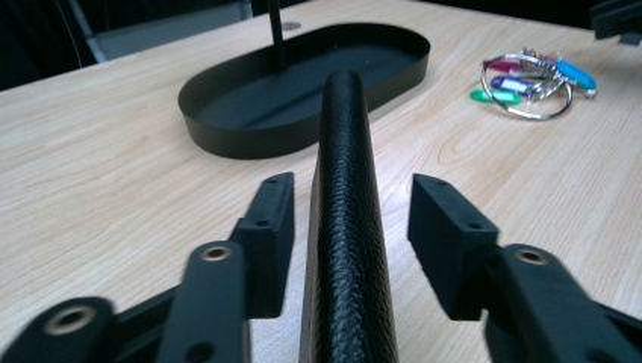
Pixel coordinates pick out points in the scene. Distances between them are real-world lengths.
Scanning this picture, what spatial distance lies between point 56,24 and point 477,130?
1.809m

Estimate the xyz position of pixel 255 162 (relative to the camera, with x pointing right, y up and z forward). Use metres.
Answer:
(-0.055, 0.016, 0.274)

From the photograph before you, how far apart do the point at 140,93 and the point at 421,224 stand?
0.395 metres

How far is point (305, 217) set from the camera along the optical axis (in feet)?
0.743

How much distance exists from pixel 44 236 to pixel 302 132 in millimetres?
197

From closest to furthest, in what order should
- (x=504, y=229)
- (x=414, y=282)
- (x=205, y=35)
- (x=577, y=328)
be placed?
(x=577, y=328)
(x=414, y=282)
(x=504, y=229)
(x=205, y=35)

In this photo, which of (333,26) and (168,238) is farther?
(333,26)

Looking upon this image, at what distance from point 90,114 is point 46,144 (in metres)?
0.058

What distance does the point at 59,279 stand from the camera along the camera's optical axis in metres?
0.197

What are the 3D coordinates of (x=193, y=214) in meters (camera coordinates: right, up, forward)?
(-0.091, -0.023, 0.233)

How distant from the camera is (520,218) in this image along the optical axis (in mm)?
216

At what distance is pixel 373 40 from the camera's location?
444 millimetres

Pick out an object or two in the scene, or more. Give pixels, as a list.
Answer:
- case [344, 188]

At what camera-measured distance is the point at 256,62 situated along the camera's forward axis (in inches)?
15.07

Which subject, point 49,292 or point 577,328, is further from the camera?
point 49,292

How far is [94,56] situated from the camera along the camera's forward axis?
1.414 metres

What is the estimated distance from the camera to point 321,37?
1.417 feet

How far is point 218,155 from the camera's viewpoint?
0.921 ft
